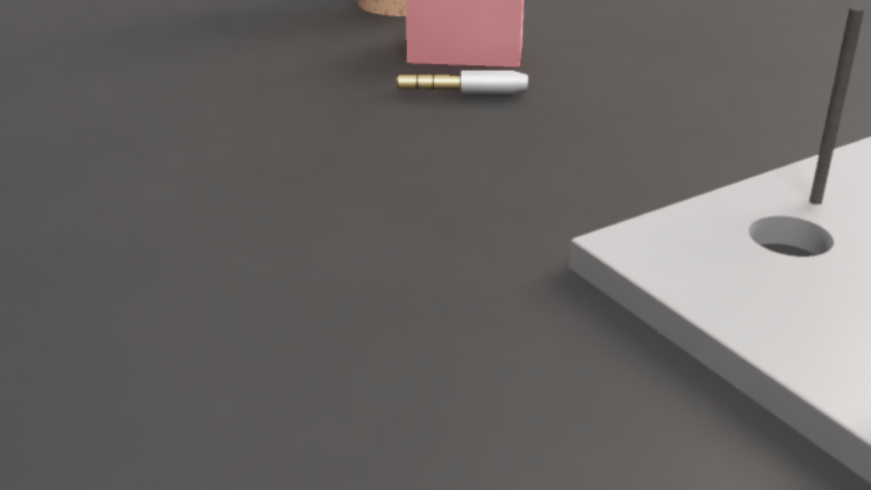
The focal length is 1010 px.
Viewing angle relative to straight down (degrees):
59
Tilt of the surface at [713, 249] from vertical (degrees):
90
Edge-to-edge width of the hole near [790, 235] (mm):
27
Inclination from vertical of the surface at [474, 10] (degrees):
0
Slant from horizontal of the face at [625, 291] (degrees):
90
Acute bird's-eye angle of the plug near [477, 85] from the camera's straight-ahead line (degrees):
88
